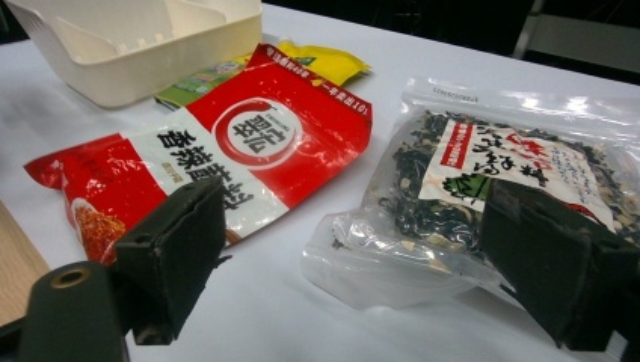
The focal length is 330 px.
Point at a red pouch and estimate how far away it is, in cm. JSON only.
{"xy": [272, 133], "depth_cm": 25.5}
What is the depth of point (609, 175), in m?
0.22
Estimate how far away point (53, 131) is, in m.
0.30
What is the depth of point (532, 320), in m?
0.16
